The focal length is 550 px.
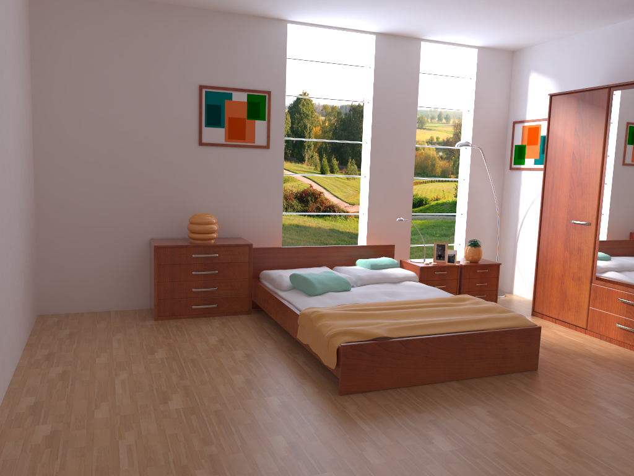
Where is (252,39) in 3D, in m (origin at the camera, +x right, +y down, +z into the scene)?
(-0.57, -1.76, 4.87)

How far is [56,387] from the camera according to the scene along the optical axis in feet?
10.1

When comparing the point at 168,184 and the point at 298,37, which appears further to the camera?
the point at 298,37

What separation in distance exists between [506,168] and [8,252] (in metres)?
4.87

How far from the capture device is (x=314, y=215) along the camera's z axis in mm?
7529

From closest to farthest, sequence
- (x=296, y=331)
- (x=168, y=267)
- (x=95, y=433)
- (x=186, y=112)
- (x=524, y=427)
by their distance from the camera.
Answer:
(x=95, y=433) → (x=524, y=427) → (x=296, y=331) → (x=168, y=267) → (x=186, y=112)

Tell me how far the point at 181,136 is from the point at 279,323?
1866mm

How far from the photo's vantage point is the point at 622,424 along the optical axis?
286 centimetres

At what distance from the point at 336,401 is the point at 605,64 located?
153 inches

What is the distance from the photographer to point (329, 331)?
3300 mm

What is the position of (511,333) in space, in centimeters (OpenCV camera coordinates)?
(124, 61, 350)

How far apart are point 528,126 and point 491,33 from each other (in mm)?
1074

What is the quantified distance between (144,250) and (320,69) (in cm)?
377

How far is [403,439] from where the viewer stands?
8.59 feet

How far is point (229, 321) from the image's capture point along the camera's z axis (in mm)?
4529

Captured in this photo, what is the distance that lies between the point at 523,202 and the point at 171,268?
366cm

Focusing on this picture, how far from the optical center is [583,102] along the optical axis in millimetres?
4484

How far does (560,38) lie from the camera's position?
529cm

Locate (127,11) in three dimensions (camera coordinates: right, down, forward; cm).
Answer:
(-155, -185, 448)

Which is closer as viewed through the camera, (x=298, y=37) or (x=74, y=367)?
(x=74, y=367)

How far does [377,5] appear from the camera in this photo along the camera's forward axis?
442cm

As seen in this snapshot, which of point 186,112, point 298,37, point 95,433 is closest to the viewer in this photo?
point 95,433

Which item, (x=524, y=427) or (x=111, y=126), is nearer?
(x=524, y=427)
